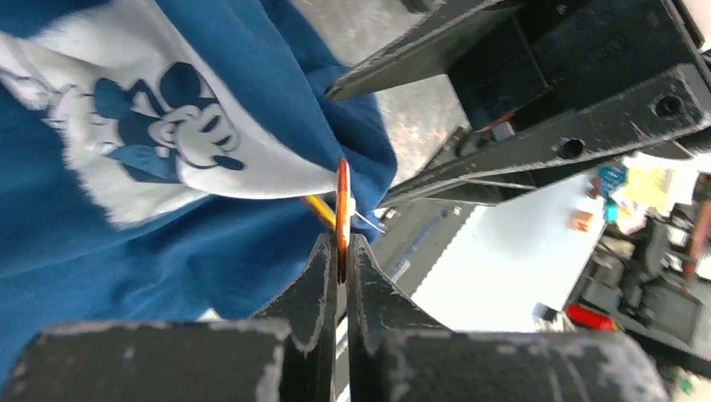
(1) For the spot at pixel <210, 213> and the spot at pixel <432, 31>, how much farther from the camera is the first?
1) 37 millimeters
2) 78 millimeters
Solution: 2
(2) For the spot at pixel <417, 263> and the spot at pixel <134, 4>, how much farther from the camera is the first?
1) 274 millimeters
2) 544 millimeters
Solution: 1
(3) For the spot at pixel <645, 233> and the spot at pixel <42, 140>, how much farther from the camera is the first?
1) 2774 millimeters
2) 1902 millimeters
Solution: 1
(4) How far is it from the spot at pixel <432, 31> over to the spot at pixel <42, 140>?
1) 186 millimeters
2) 332 millimeters
Solution: 1
(5) What's the depth to the spot at pixel <23, 136>?
1) 192 millimeters
2) 298 millimeters
Solution: 1
(6) How far is the spot at pixel <210, 213> from the spot at pixel <417, 263>?
1) 80 millimeters
2) 148 millimeters
3) 276 millimeters
Solution: 3
